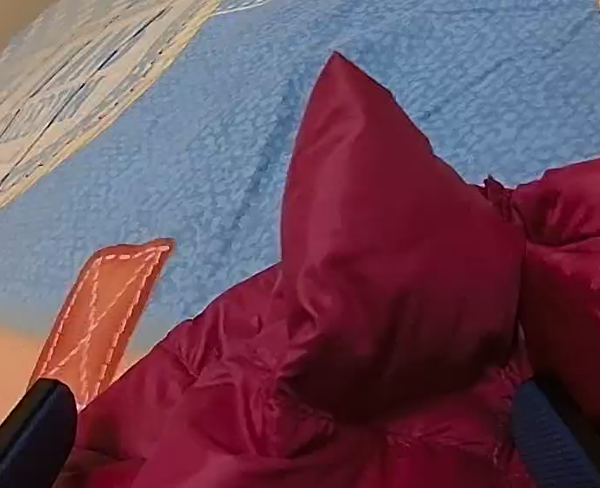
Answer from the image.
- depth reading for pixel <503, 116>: 18.1 centimeters.
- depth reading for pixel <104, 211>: 23.8 centimeters.
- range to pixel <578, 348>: 8.8 centimeters.
